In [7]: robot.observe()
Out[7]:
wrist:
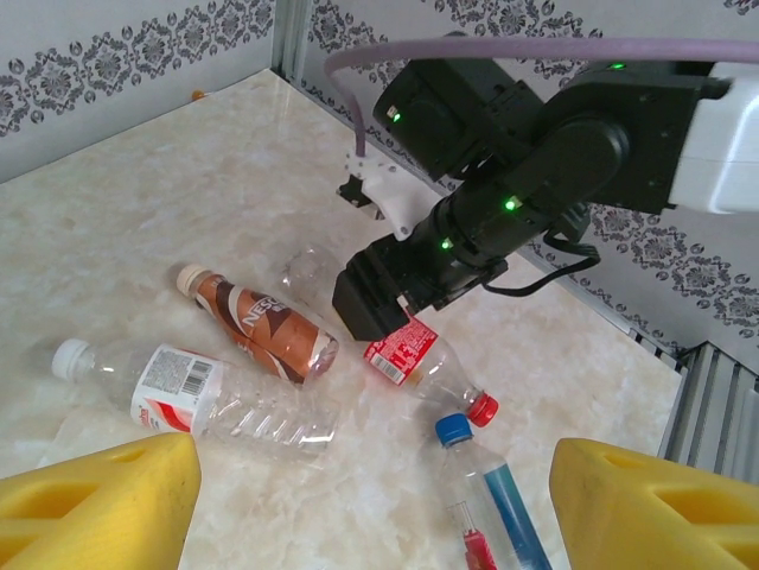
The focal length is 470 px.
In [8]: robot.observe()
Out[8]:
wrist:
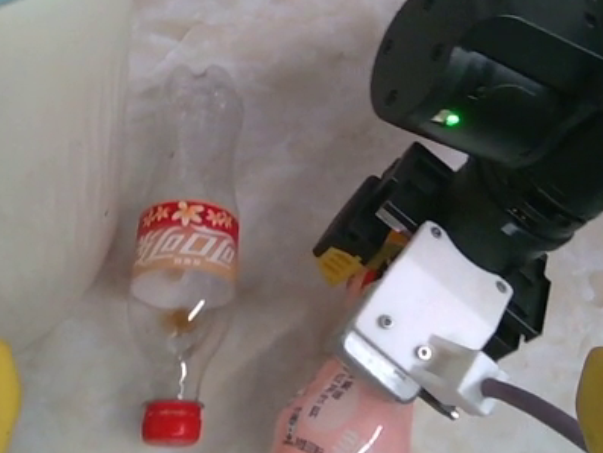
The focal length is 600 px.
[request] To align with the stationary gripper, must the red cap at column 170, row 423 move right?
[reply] yes
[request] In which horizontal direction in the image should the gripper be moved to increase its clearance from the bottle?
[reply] right
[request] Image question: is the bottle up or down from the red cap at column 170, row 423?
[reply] up
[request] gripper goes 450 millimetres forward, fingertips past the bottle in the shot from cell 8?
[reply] yes
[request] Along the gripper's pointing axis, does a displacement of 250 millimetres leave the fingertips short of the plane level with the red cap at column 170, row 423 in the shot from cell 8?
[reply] no
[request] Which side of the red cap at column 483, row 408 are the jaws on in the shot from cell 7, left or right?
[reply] left
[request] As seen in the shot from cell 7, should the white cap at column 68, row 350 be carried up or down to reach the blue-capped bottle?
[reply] down
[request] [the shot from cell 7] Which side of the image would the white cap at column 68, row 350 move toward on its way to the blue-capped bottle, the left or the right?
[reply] right
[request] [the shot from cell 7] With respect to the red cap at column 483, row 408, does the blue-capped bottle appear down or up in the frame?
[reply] down
